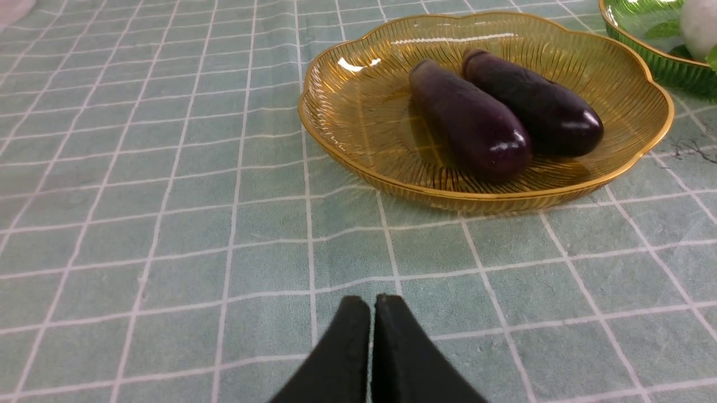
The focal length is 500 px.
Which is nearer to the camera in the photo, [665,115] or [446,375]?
[446,375]

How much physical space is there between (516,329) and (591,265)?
63mm

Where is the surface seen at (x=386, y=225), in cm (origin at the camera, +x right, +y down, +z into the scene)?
(1.6, 1.1, 31.0)

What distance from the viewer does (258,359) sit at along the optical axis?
248mm

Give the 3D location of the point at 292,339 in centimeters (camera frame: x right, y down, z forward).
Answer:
(-3.4, 6.6, 25.4)

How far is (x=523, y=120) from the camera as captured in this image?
0.337m

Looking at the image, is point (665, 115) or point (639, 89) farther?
point (639, 89)

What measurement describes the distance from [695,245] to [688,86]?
0.162 metres

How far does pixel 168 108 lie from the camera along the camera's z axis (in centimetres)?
43.3

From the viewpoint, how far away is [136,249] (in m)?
0.309

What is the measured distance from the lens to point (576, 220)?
0.304 metres

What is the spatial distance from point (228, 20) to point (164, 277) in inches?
14.69

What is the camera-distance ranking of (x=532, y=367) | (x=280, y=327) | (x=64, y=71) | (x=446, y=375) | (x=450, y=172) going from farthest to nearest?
1. (x=64, y=71)
2. (x=450, y=172)
3. (x=280, y=327)
4. (x=532, y=367)
5. (x=446, y=375)

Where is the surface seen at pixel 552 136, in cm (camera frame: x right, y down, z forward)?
(12.2, -4.5, 32.3)

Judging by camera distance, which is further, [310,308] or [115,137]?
[115,137]

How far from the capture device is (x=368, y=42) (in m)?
0.426

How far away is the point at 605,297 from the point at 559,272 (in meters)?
0.026

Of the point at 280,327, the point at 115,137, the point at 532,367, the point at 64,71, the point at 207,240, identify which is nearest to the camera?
the point at 532,367

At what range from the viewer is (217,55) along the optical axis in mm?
505

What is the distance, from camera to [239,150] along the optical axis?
38.0cm

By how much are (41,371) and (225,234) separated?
0.117m

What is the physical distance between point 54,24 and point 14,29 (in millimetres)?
47

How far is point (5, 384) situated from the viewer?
0.246 m
